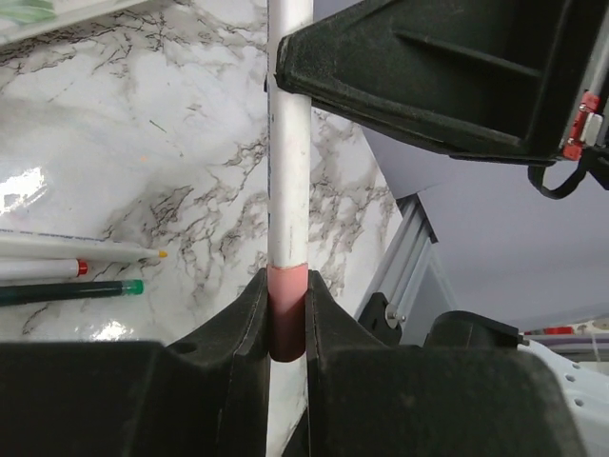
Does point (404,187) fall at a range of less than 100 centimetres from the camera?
Yes
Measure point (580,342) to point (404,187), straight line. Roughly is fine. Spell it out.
Thirty-four centimetres
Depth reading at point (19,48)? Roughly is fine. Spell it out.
Twenty centimetres
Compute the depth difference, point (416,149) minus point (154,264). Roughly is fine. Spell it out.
Thirty centimetres
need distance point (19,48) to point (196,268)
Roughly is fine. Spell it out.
Sixteen centimetres
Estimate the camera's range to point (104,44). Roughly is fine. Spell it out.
Twenty-four centimetres
